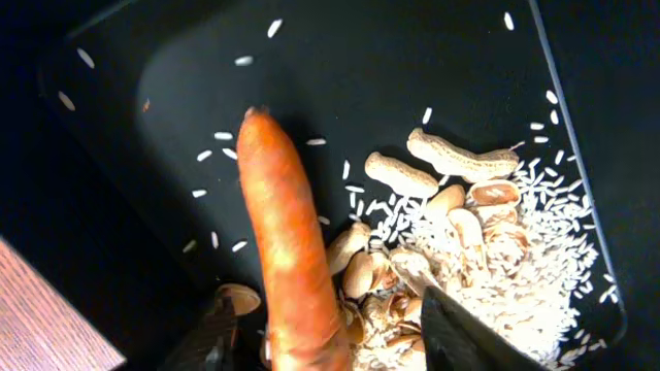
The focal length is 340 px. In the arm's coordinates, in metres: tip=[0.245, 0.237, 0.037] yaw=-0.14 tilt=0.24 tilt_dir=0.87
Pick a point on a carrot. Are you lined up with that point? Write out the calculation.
Carrot: at (284, 217)
Where the gripper would land: (320, 270)
Offset right in the image ≈ -0.012 m
Offset up in the image ≈ 0.020 m
Image right, in the arm's axes = (cos(yaw), sin(yaw)) = (cos(-0.14), sin(-0.14)) = (0.990, -0.140)
Image up, in the arm's axes = (-sin(yaw), cos(yaw)) = (0.140, 0.990)
Move = offset right × image right + offset up × image up = -0.012 × (0.990, -0.140) + 0.020 × (0.140, 0.990) = (-0.009, 0.021) m
New position = tip + move = (0.245, 0.237) + (-0.009, 0.021) = (0.236, 0.258) m
Length of the move = √((-0.009)² + 0.021²) = 0.023 m
Lined up (within 0.02 m)? 0.023 ≥ 0.02, so no
